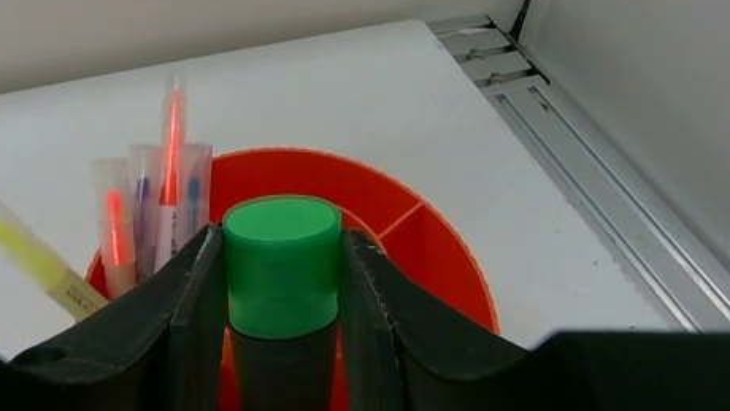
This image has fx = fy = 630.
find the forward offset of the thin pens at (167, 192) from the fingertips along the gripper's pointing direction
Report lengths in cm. 5.4 centimetres
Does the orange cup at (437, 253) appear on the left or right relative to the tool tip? right
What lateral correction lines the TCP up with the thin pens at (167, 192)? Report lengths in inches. 1.6 inches left
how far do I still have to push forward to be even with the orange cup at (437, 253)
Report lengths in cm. 5.2 centimetres
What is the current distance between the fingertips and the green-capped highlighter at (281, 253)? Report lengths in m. 0.020 metres
